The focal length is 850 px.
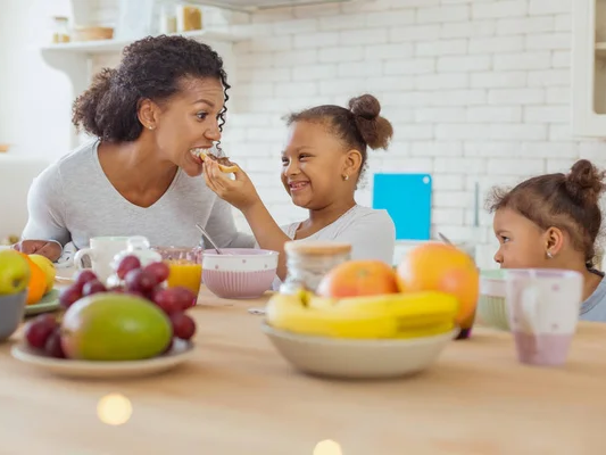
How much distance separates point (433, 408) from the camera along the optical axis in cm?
90

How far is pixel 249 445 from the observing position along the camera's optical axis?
0.79m

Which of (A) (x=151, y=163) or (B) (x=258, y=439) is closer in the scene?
(B) (x=258, y=439)

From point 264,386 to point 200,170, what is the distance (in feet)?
5.60

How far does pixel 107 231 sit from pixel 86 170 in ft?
0.65

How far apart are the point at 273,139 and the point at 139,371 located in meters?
3.37

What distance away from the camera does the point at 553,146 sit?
11.9ft

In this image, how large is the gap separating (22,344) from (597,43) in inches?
110

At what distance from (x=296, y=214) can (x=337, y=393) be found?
3257 mm

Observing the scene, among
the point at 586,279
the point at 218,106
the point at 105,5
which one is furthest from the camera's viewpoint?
the point at 105,5

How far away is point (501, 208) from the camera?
2353mm

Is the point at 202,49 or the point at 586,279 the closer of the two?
the point at 586,279

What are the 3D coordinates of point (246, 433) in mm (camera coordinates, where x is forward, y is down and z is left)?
(817, 198, 55)

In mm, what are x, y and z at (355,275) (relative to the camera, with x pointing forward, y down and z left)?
(1020, 58, -63)

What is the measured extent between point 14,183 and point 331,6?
195cm

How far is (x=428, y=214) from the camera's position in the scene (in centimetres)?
384

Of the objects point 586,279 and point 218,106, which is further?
point 218,106

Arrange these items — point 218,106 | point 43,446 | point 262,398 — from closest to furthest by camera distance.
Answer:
point 43,446, point 262,398, point 218,106

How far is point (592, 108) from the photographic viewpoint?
3270 millimetres

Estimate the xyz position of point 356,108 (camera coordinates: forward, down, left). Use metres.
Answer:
(2.64, -0.37, -0.17)

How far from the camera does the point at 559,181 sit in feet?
7.57

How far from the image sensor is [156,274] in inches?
44.2

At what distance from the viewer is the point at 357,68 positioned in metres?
4.04
